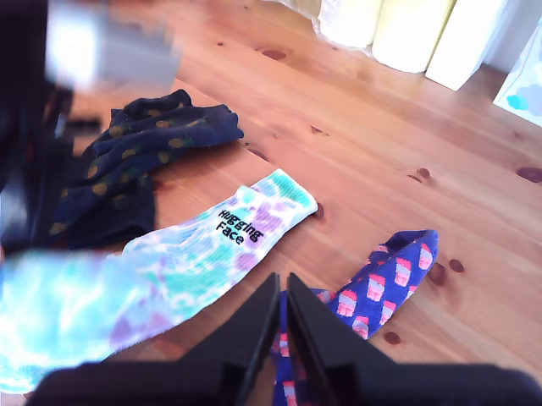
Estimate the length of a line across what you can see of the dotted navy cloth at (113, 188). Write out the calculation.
Physical size ≈ 21.7 cm
Opposite edges: (62, 241), (193, 107)
Size in pixels = √((193 - 62)² + (241 - 107)²) = 187 px
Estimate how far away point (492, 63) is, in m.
0.630
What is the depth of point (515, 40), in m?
0.585
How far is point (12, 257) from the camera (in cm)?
22.7
